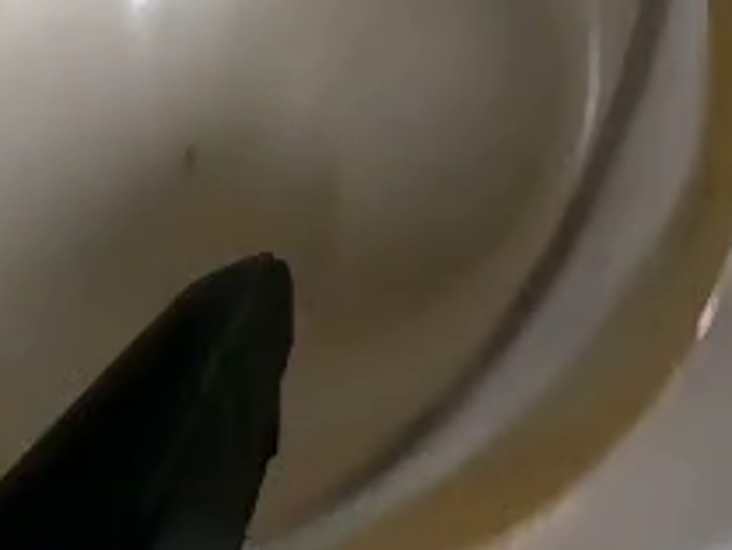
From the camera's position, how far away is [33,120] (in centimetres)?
18.6

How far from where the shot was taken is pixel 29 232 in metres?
0.187

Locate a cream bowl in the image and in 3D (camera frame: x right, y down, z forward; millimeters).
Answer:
(162,113), at (-29, -24, 188)

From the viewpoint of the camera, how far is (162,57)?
18.8 centimetres

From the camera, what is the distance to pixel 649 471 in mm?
169

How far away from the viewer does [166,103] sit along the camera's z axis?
0.618 feet

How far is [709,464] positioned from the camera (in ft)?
0.539

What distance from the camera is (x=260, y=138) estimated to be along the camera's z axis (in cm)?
18.5

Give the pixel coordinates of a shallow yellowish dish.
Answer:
(719, 145)

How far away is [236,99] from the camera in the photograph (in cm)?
18.6
